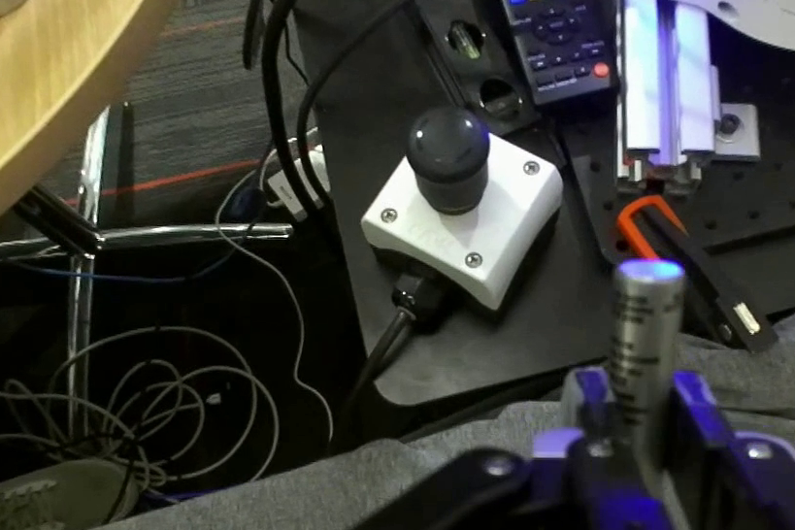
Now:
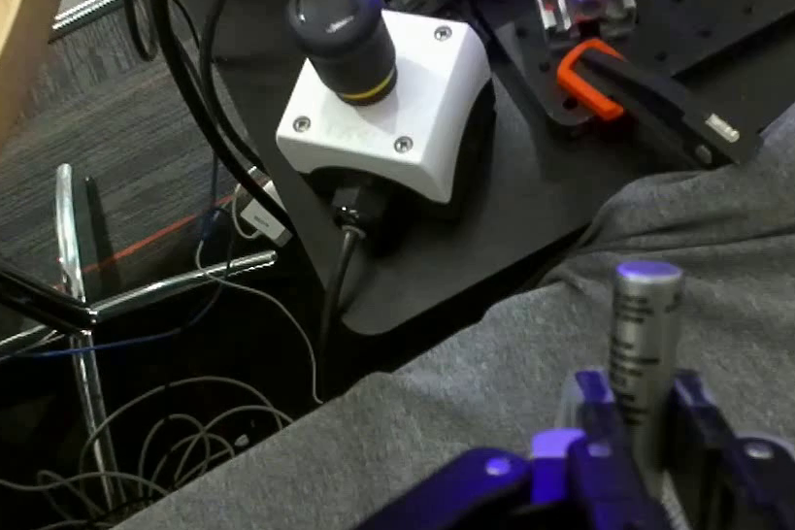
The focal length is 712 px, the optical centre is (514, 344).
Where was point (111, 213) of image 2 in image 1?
[140, 143]
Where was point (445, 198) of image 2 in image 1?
[495, 306]
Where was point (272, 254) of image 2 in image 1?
[288, 228]
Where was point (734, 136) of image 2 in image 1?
[754, 328]
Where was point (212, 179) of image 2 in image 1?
[248, 136]
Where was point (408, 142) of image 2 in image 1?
[478, 258]
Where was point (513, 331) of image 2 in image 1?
[523, 435]
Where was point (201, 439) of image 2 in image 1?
[175, 387]
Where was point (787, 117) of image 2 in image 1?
out of view
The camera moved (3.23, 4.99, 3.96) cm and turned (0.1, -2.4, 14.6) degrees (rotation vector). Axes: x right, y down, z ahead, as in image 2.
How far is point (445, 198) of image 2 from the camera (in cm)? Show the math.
Same point in image 1: (495, 306)
Lens distortion: small
Corrected for the turn = (495, 306) rotated by (-0.1, 2.4, -14.6) degrees = (516, 309)
Disparity in y = 309 - 198 = 111 px
Pixels from centre = 309 - 344 = -35 px
Depth = (focal length * move down - pixels from centre * move ahead) / disparity = (712 * 4.99 - (-35) * 3.96) / 111 = (3552.88 - (-138.6)) / 111 = 3691.48 / 111 = 33.3 cm
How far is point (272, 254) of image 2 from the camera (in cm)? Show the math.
Same point in image 1: (288, 228)
Lens distortion: small
Corrected for the turn = (288, 228) rotated by (-0.1, 2.4, -14.6) degrees = (299, 287)
Disparity in y = 287 - 254 = 33 px
Pixels from centre = 287 - 344 = -57 px
Depth = (focal length * move down - pixels from centre * move ahead) / disparity = (712 * 4.99 - (-57) * 3.96) / 33 = (3552.88 - (-225.72)) / 33 = 3778.6 / 33 = 114.5 cm
